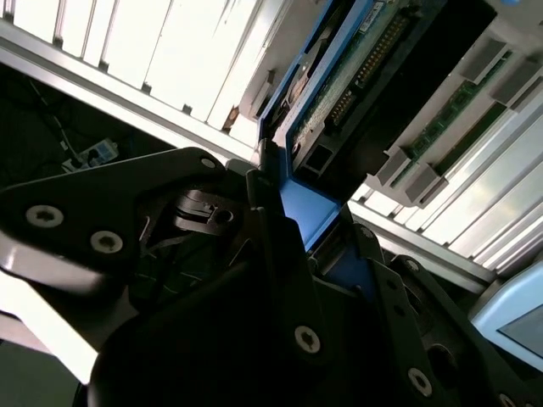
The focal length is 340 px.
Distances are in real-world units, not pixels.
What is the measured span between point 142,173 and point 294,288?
0.051 m

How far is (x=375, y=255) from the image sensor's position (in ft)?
0.379

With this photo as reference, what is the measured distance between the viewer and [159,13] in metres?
0.271

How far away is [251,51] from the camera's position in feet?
0.931

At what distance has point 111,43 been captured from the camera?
0.285m

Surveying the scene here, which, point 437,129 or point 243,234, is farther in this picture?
point 437,129

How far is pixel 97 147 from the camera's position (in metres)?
1.232

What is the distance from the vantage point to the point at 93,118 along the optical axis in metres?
1.186

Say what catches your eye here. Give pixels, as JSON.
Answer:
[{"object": "blue side rail", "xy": [299, 221]}]

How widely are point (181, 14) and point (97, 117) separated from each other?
1073 millimetres

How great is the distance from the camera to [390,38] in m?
0.104

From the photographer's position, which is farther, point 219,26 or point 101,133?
point 101,133

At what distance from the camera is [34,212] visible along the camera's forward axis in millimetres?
66

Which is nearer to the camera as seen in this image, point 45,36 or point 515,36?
point 515,36

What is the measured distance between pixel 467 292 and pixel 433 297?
1.256 ft

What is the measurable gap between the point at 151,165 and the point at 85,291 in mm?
41

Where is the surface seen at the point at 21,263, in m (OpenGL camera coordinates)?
(-0.047, -0.012, -0.063)

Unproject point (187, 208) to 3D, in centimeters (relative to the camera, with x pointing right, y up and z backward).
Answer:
(-2.6, -0.2, -10.4)
